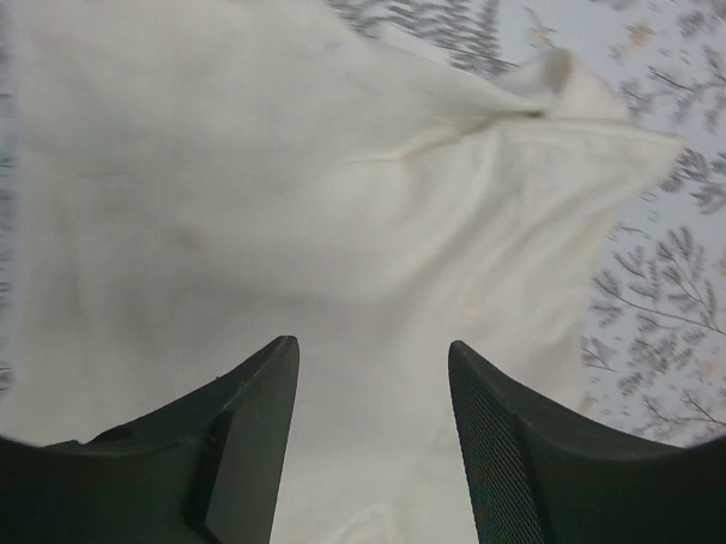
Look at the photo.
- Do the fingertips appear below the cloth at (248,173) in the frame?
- Yes
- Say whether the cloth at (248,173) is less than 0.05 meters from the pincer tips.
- No
